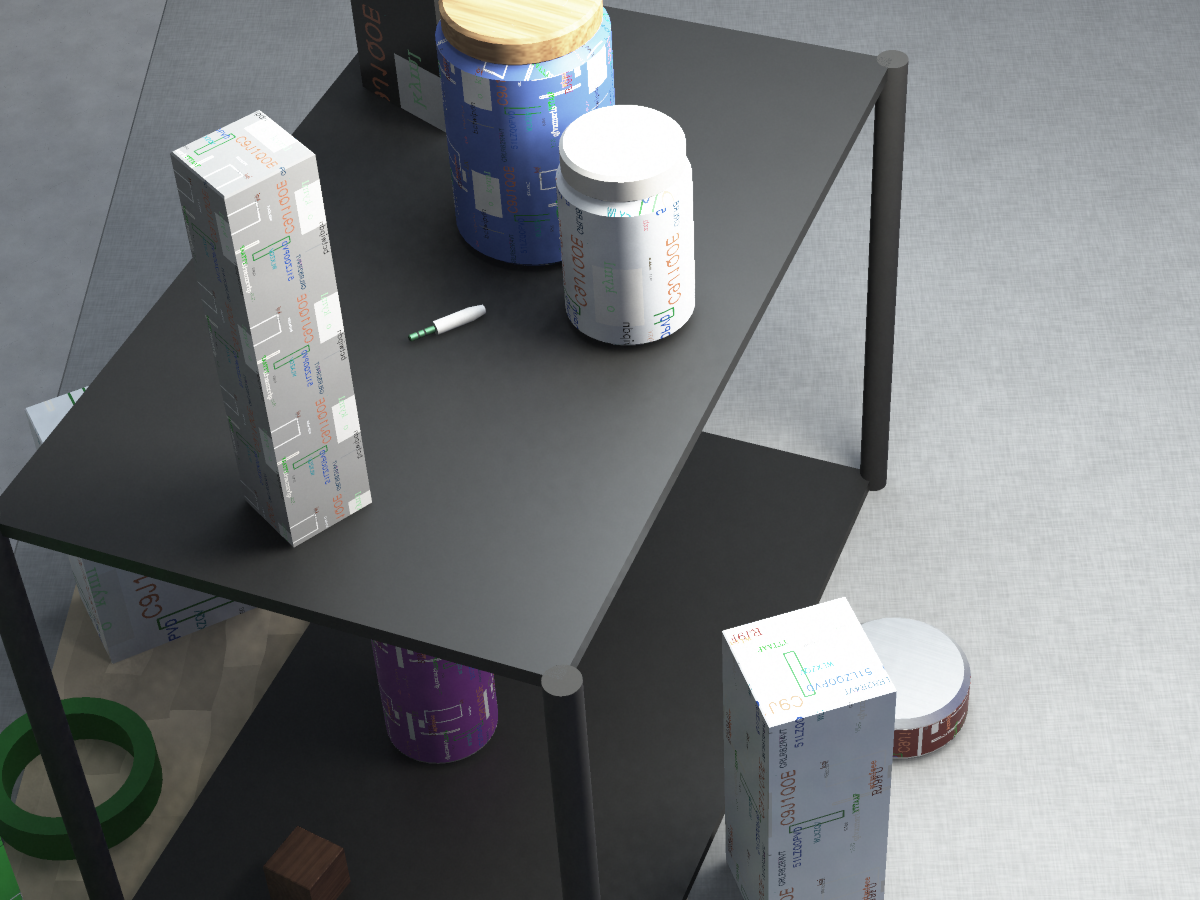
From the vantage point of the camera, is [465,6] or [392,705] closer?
[465,6]

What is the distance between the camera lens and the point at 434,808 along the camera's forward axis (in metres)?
1.342

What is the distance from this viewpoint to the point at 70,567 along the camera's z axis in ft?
4.939

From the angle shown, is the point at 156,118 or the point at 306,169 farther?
the point at 156,118

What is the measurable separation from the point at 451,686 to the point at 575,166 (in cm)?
36.5

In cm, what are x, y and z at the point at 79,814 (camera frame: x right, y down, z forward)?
(-26.8, 18.8, 121.3)

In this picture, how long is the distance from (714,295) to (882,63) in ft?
0.708

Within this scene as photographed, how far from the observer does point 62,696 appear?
1427 mm

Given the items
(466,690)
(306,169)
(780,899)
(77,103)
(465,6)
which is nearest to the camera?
(306,169)

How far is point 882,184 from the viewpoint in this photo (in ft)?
4.424

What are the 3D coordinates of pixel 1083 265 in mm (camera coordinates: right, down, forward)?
(343, -131, 1672)

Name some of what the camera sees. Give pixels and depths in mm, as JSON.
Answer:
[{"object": "plug", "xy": [450, 322], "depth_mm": 1147}, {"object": "jar", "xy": [626, 225], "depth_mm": 1078}]

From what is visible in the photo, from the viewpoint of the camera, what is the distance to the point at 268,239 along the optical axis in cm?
94.0

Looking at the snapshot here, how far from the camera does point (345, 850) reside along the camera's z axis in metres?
1.324

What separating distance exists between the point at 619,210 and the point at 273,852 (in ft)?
1.512

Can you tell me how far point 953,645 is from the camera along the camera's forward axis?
1.377 meters

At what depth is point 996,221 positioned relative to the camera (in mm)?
1712

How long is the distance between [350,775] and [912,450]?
0.437m
